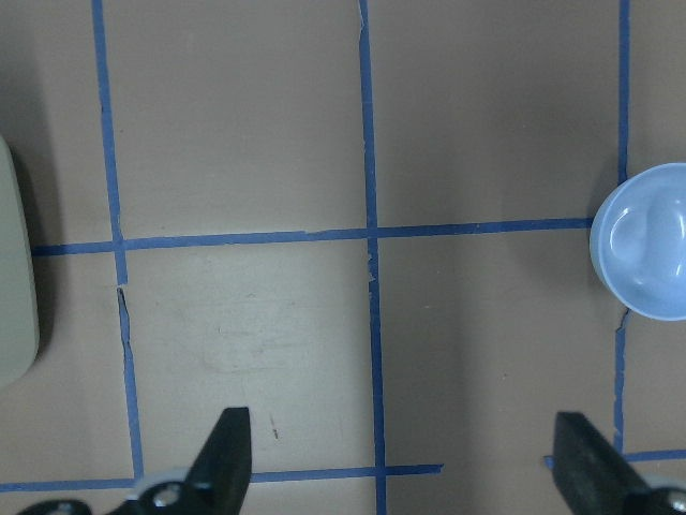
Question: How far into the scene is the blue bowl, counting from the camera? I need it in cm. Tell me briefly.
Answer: 46.8 centimetres, roughly.

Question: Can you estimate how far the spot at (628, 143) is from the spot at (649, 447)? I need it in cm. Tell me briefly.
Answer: It's about 30.3 centimetres.

